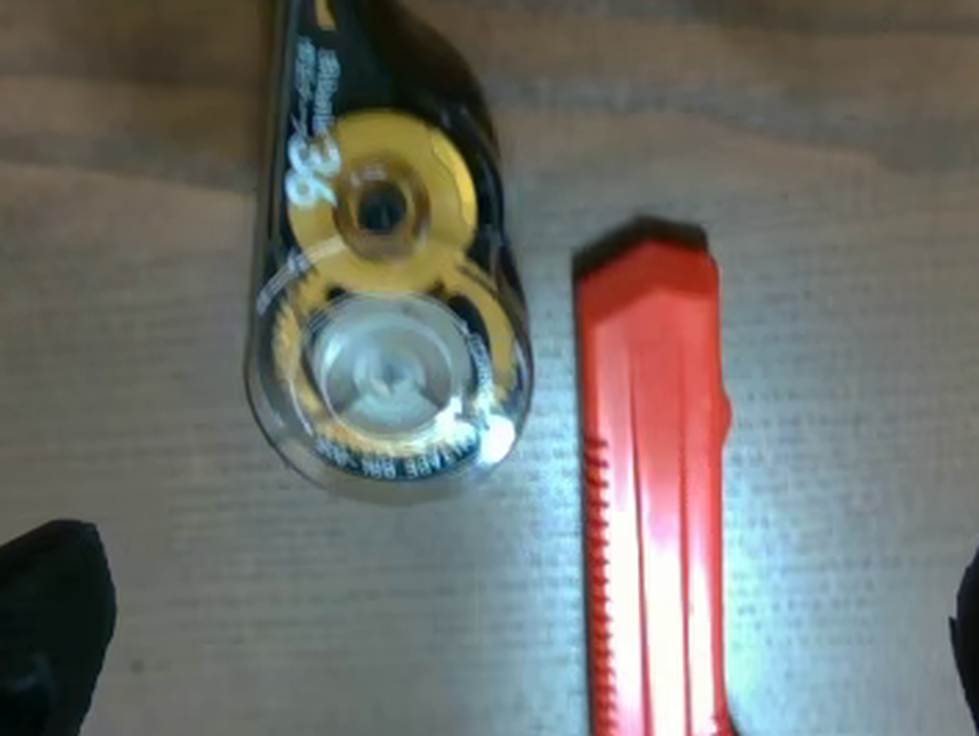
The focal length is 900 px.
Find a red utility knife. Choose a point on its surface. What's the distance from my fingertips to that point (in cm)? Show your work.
Where the fingertips would meet: pixel (520, 577), depth ≈ 9.5 cm
Red utility knife: pixel (648, 297), depth ≈ 14.9 cm
Forward = object depth - fingertip depth = 14.9 - 9.5 = 5.4 cm
Right of the fingertips ≈ 2.1 cm
Down from the fingertips ≈ -2.7 cm
Straight-line distance = √(forward² + right² + down²) = √(5.4² + 2.1² + (-2.7)²) = 6.4 cm
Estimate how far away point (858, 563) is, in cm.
17.9
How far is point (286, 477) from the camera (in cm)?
16.9
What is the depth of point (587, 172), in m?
0.151
